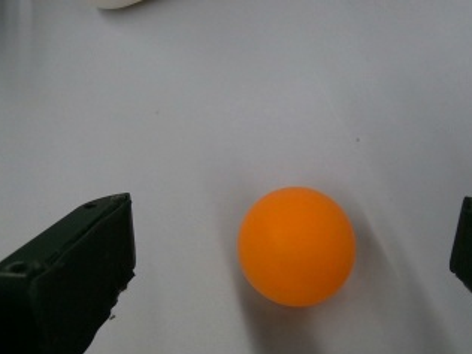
Hey, how wide's the orange ball (centimeters)?
approximately 3.8 cm
Estimate the camera's range to the orange ball. [centimeters]
approximately 9.7 cm
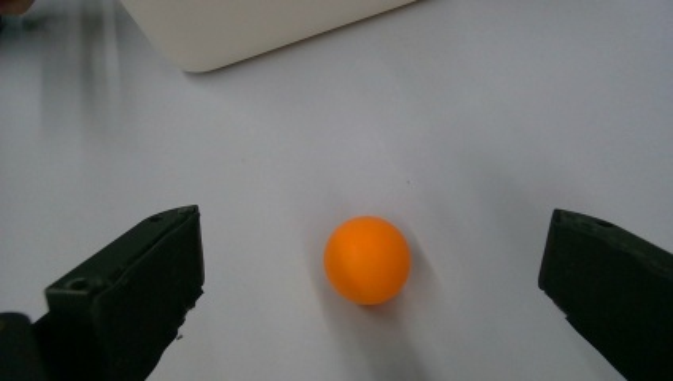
Hey, how wide's the ball (centimeters)?
approximately 3.9 cm
Estimate the camera's range to the ball. [centimeters]
approximately 14.6 cm
